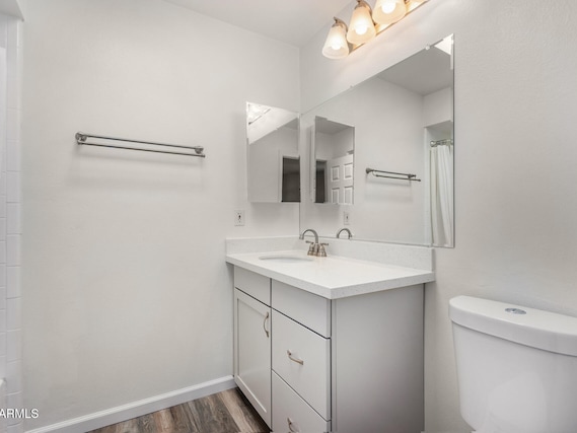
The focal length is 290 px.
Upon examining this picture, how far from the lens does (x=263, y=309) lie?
1.45 meters

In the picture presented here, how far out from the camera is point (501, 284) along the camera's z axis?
3.34 ft

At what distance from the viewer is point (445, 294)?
46.9 inches

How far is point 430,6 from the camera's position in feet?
4.13

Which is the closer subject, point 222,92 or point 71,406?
point 71,406

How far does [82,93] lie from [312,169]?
1.37 meters

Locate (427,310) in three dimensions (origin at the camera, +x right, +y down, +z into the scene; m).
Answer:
(0.61, 0.42, 1.25)

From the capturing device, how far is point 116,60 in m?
1.55

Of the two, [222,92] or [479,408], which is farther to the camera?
[222,92]

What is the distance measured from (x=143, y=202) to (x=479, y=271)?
1.65 metres

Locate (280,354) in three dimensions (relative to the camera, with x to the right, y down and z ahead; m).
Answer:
(-0.04, 0.62, 1.29)

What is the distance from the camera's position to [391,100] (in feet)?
4.74

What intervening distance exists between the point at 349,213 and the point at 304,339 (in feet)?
2.81

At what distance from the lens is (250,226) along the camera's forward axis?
6.40ft

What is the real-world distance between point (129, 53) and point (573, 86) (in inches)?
76.7

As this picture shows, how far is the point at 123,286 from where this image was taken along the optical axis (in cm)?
155

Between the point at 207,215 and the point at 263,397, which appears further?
the point at 207,215

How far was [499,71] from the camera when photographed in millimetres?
1025

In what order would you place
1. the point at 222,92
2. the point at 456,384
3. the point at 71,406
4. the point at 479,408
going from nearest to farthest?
the point at 479,408, the point at 456,384, the point at 71,406, the point at 222,92

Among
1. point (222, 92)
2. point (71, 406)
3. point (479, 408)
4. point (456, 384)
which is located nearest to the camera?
point (479, 408)

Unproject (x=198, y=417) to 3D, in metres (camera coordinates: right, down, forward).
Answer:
(-0.48, 1.08, 1.54)

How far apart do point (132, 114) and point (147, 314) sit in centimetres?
112

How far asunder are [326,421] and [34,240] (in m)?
1.51
